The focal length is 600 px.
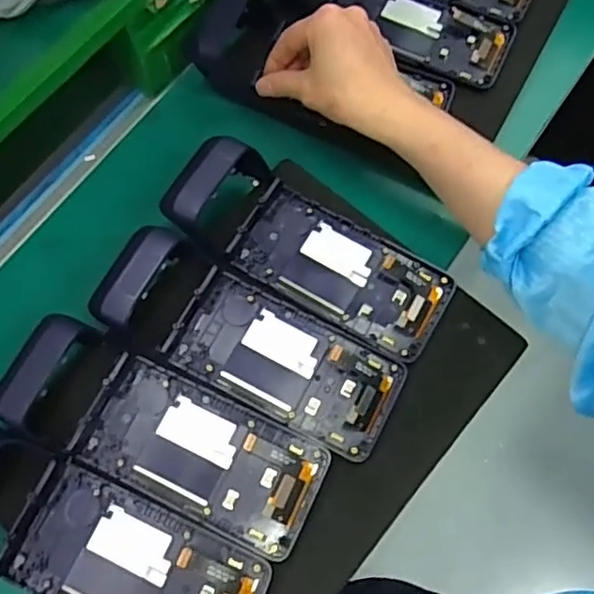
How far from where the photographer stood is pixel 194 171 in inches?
17.34

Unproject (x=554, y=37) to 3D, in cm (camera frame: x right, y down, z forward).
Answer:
(23.3, -23.5, 54.0)

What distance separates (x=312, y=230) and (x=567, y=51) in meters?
0.29

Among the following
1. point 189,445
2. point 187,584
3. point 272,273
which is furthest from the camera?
point 272,273

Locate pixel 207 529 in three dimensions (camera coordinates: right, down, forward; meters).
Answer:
(-0.060, 0.154, 0.395)

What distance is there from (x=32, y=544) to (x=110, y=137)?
327 millimetres

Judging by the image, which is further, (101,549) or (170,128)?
(170,128)

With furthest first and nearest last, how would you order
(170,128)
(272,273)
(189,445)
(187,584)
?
1. (170,128)
2. (272,273)
3. (189,445)
4. (187,584)

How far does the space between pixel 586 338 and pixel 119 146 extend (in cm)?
40.1

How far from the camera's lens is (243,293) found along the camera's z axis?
457 mm

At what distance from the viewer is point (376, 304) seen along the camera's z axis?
1.500 ft

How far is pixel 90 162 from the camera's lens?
513mm

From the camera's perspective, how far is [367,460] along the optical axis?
0.42m

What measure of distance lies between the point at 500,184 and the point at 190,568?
32.7cm

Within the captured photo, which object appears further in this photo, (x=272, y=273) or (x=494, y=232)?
(x=272, y=273)

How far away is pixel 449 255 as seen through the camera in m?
0.49

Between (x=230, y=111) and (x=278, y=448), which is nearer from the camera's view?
(x=278, y=448)

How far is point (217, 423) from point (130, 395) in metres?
0.07

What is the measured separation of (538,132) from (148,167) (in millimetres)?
335

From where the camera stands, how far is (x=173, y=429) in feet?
1.39

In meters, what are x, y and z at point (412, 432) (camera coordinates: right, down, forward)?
(0.083, 0.098, 0.431)

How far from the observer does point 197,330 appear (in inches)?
17.59

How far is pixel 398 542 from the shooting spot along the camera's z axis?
93.6cm
